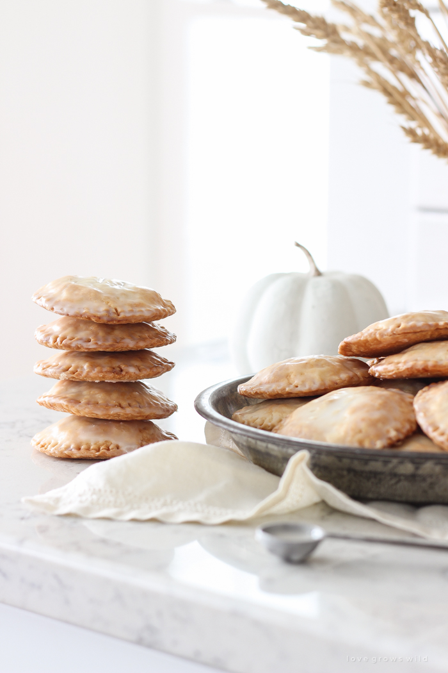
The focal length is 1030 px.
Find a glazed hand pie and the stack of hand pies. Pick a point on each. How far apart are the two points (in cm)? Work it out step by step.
Glazed hand pie: pixel (96, 438), depth ≈ 71.9 cm
Stack of hand pies: pixel (103, 367), depth ≈ 70.7 cm
Gap in the image plane ≈ 5.0 cm
Depth gap = 71.9 - 70.7 = 1.2 cm
Distance = sqrt(gap in the image plane^2 + depth gap^2) = sqrt(5.0^2 + 1.2^2) = 5.1 cm
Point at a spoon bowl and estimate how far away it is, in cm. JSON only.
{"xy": [290, 540], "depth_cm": 56.5}
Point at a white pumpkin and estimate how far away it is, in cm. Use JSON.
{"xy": [301, 315], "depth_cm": 99.7}
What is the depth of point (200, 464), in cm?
65.5
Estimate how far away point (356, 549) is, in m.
0.593
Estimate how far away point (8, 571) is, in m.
0.599
